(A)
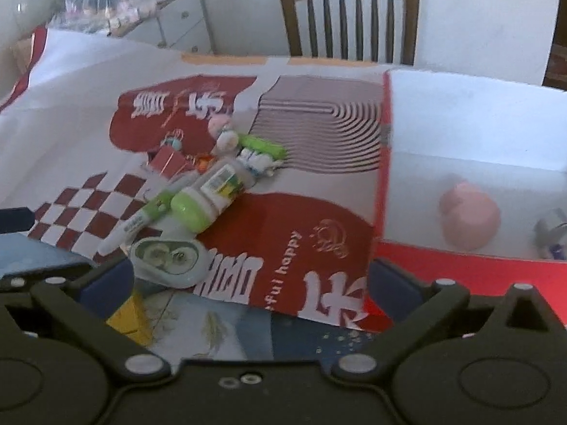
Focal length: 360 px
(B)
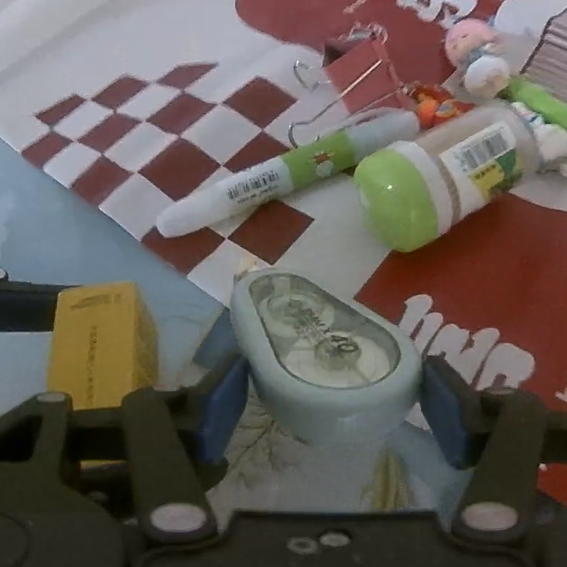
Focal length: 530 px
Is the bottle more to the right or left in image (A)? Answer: left
